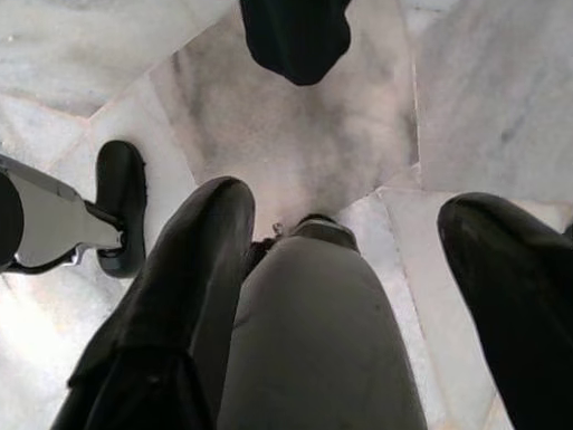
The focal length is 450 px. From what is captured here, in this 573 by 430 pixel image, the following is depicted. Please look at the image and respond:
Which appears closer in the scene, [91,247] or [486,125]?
[91,247]

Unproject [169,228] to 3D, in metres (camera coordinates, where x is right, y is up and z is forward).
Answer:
(-0.020, -0.002, 0.078)

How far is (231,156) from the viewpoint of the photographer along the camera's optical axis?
2.041 ft

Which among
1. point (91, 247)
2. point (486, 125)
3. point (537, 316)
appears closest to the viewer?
point (537, 316)

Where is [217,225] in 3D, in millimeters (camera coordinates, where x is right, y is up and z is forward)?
(-12, -2, 79)

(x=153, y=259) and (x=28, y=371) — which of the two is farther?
(x=28, y=371)

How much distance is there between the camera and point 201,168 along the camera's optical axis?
627 millimetres

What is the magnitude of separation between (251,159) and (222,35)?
0.553ft

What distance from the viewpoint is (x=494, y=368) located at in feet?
0.273

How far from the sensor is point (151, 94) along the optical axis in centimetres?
62.2

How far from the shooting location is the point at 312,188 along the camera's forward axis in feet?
2.029

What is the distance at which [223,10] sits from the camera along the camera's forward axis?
600 mm

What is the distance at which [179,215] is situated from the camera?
0.271 feet

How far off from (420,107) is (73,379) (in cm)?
59.3

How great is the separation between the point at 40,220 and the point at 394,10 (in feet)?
1.586

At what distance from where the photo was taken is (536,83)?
579 mm

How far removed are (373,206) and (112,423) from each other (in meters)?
0.576
